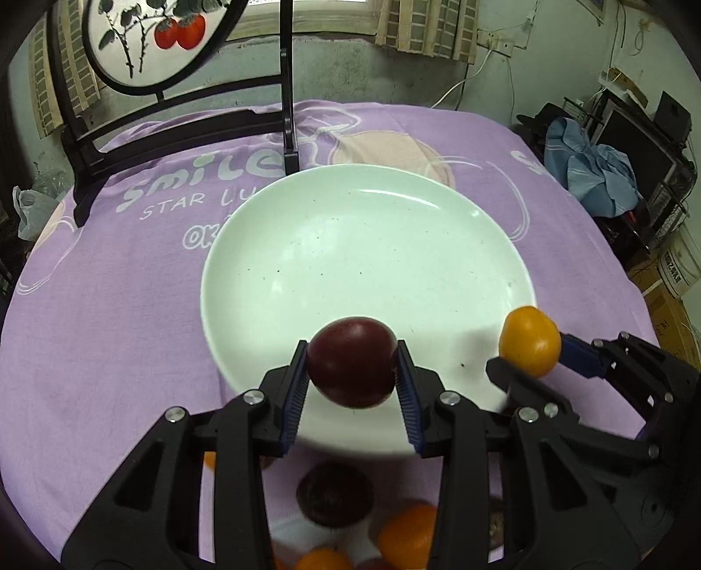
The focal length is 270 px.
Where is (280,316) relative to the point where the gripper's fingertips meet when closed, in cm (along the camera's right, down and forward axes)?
(-5.0, -0.7, 5.6)

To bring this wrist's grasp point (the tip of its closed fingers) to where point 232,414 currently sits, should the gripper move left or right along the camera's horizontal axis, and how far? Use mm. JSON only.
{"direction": "left", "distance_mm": 35}

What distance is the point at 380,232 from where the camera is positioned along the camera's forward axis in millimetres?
242

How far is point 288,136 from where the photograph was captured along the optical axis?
0.921 ft

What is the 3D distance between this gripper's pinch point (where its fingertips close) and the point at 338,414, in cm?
5.0

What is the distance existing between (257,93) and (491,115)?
950 mm

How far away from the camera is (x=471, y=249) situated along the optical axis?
0.235m

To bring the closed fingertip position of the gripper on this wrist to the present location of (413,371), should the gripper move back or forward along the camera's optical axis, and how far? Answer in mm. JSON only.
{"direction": "back", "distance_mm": 38}

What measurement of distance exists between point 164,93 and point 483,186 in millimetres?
427

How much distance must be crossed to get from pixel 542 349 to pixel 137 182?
0.471m

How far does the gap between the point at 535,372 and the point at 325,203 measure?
0.217m

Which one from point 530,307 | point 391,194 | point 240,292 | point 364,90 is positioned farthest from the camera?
point 364,90

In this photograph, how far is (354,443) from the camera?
121 mm

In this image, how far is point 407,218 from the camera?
25.2 centimetres

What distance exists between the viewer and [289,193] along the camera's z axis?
0.234 meters

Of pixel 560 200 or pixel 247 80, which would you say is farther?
pixel 560 200

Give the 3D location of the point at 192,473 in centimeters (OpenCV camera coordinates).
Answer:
(-4.6, 5.7, 5.3)

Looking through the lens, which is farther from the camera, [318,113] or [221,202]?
[318,113]

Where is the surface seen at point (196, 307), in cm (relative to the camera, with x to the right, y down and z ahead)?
(-12.0, 2.3, 18.6)

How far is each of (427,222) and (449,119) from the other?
291 millimetres

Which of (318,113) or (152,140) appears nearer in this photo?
(152,140)

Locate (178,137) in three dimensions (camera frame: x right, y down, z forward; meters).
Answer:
(-0.233, -0.191, 0.275)

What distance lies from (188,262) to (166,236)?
50 mm

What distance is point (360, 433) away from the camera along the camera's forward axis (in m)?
0.132

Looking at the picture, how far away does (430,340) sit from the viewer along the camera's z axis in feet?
0.607

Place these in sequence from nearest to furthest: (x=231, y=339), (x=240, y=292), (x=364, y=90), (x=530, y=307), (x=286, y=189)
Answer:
(x=530, y=307)
(x=231, y=339)
(x=240, y=292)
(x=286, y=189)
(x=364, y=90)

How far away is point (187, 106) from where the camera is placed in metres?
0.675
